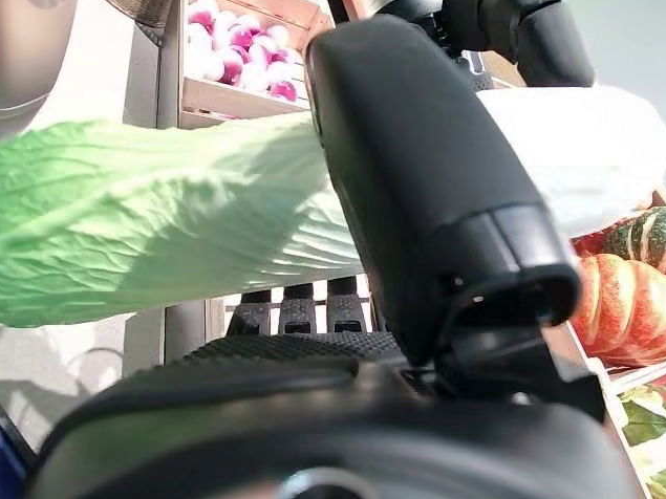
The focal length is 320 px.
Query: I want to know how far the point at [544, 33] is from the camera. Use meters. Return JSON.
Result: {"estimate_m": 0.14}
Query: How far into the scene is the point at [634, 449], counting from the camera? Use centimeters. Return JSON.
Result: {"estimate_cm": 38}
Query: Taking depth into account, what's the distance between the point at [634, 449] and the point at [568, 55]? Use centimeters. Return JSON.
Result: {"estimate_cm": 47}
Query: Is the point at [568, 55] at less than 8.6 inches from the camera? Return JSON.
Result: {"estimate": true}
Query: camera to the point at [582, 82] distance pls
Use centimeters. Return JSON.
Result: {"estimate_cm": 14}
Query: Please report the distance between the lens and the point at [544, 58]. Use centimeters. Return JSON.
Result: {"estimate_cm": 14}
